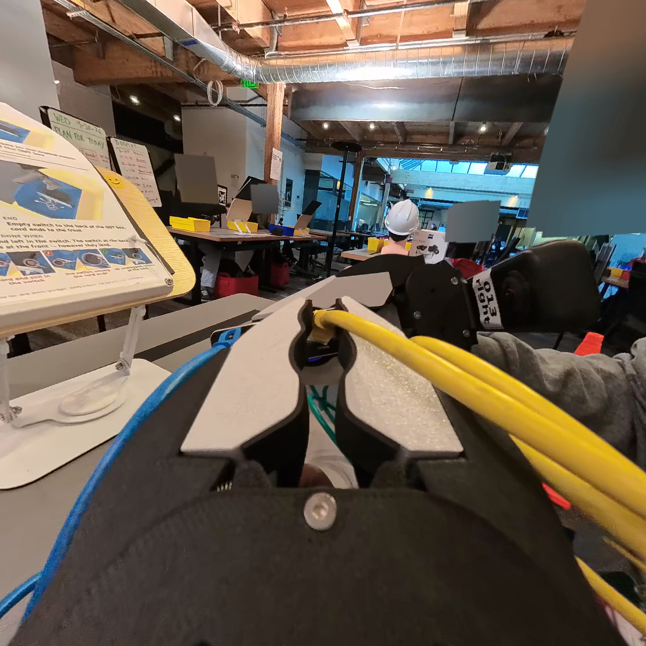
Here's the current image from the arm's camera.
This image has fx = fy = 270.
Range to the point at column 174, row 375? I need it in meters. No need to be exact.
0.10 meters
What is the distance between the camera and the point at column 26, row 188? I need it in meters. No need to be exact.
0.32 meters
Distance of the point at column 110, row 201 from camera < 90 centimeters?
Yes
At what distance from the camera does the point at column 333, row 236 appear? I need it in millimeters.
3941 millimeters
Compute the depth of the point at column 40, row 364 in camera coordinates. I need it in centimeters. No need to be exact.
46 centimeters
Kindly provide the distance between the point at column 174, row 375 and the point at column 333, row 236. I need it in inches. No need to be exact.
160 inches
